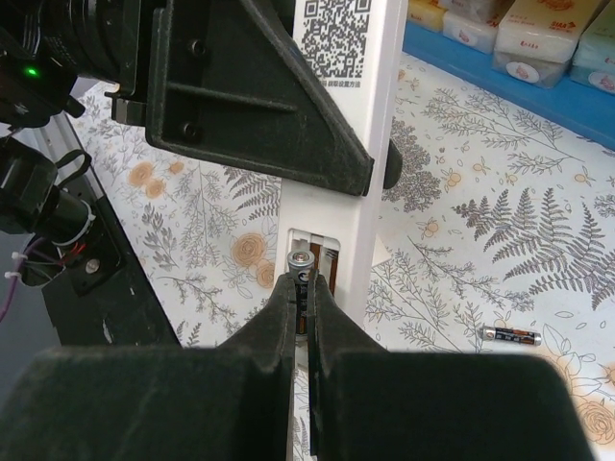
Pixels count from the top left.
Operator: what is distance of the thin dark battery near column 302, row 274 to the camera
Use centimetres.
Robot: 13.7 centimetres
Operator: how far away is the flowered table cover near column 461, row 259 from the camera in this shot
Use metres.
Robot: 0.343 metres
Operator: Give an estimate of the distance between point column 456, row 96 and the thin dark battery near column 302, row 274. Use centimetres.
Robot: 37.0 centimetres
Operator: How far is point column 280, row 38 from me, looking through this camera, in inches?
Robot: 4.9 inches
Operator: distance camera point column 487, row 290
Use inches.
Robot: 12.8 inches
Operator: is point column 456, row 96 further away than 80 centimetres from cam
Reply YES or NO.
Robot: NO
